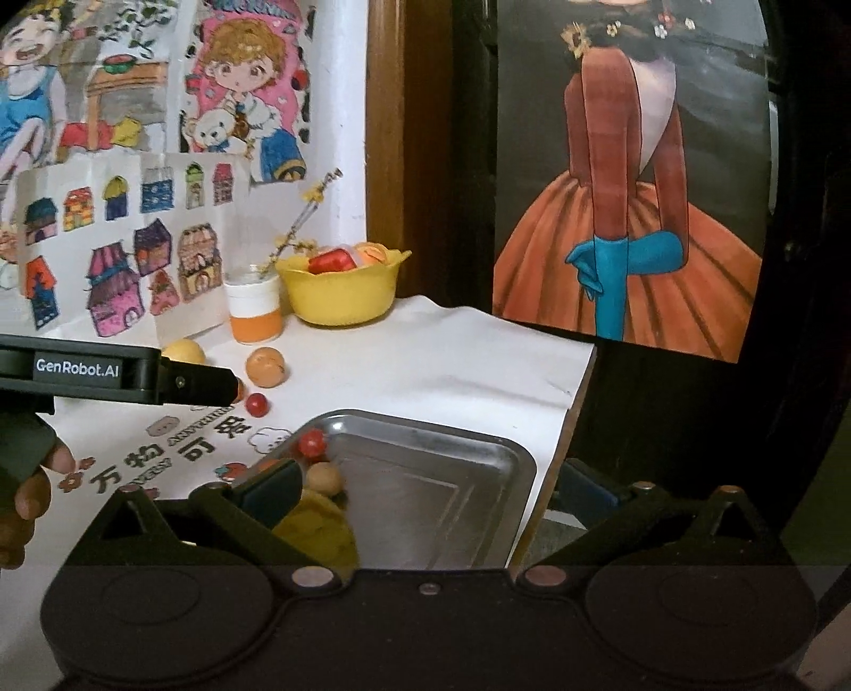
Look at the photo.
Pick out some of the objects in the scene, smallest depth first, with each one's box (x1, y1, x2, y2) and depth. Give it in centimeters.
1. small brown ball: [306, 461, 344, 498], 27.0 cm
2. metal tray: [253, 410, 536, 570], 28.2 cm
3. red fruit: [298, 429, 327, 459], 31.4 cm
4. small red ball: [245, 392, 270, 418], 37.2 cm
5. small brown ball: [245, 347, 287, 389], 41.6 cm
6. yellow fruit: [162, 339, 206, 365], 41.8 cm
7. cartoon poster: [180, 0, 315, 183], 44.1 cm
8. yellow flower twig: [256, 168, 343, 276], 51.3 cm
9. orange and white cup: [224, 268, 283, 344], 52.7 cm
10. red fruit: [308, 248, 357, 274], 54.9 cm
11. yellow bowl: [276, 250, 411, 326], 55.9 cm
12. cartoon poster: [493, 0, 772, 362], 64.4 cm

